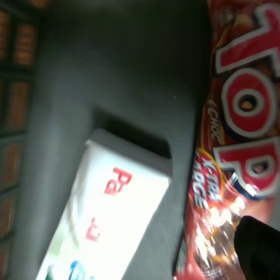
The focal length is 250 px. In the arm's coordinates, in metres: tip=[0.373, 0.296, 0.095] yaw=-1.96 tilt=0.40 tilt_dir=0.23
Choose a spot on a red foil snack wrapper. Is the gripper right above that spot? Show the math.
Red foil snack wrapper: pixel (243, 117)
Spot straight below the gripper: (132, 187)
Gap right in the image ≈ 0.056 m
Gap up in the image ≈ 0.042 m
Image right, in the arm's axes = (cos(yaw), sin(yaw)) = (cos(-1.96), sin(-1.96)) = (-0.379, -0.925)
Image up, in the arm's axes = (-sin(yaw), cos(yaw)) = (0.925, -0.379)
Move = gap right × image right + gap up × image up = 0.056 × (-0.379, -0.925) + 0.042 × (0.925, -0.379) = (0.018, -0.068) m
Goal = tip + move = (0.373, 0.296) + (0.018, -0.068) = (0.391, 0.228) m
Distance to move = √(0.018² + (-0.068)²) = 0.070 m
Lined up (within 0.02 m)? 0.070 ≥ 0.02, so no
